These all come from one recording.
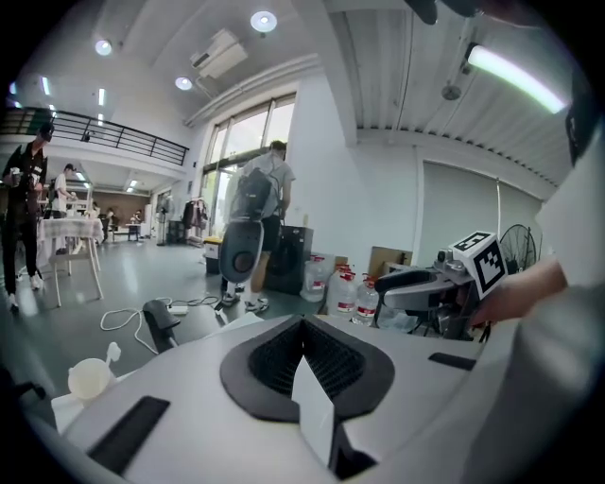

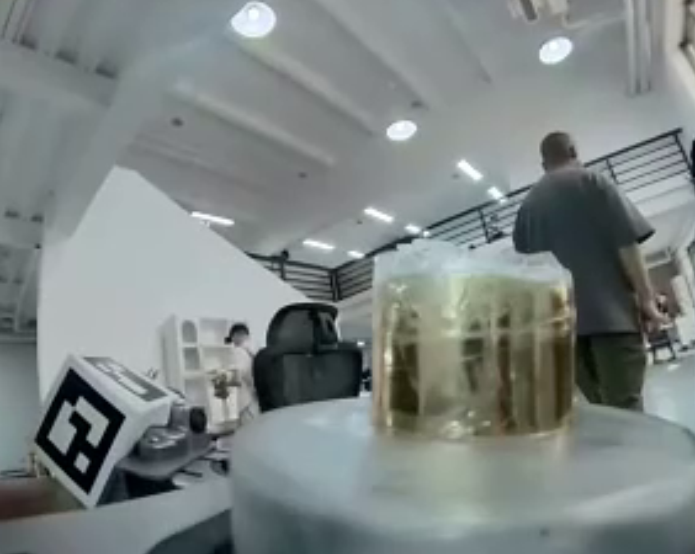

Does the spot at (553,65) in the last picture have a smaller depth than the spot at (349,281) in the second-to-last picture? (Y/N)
N
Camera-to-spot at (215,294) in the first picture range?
4.8 ft
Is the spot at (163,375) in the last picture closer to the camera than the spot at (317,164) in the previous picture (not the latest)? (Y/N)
N
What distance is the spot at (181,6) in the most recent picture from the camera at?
4.8 ft
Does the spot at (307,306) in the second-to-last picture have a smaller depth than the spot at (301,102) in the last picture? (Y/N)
Y
